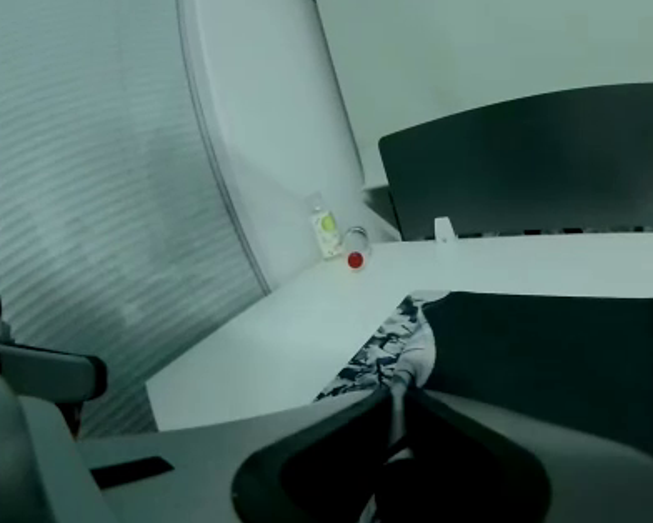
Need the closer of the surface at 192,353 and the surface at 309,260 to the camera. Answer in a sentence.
Between the surface at 192,353 and the surface at 309,260, the one closer to the camera is the surface at 192,353.
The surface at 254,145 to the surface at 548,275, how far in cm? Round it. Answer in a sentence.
In the real scene, the surface at 254,145 and the surface at 548,275 are separated by 66 cm, point to point.
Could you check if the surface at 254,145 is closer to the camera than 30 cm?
No.
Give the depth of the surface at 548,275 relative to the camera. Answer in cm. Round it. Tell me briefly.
The surface at 548,275 sits 25 cm from the camera.
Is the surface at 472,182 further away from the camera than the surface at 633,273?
Yes.
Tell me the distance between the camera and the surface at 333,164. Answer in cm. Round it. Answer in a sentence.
The photo places the surface at 333,164 at a depth of 76 cm.
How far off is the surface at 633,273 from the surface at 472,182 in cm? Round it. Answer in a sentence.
The real-world distance between the surface at 472,182 and the surface at 633,273 is approximately 31 cm.
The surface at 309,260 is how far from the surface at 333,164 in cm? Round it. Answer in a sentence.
The distance of the surface at 333,164 from the surface at 309,260 is about 31 cm.
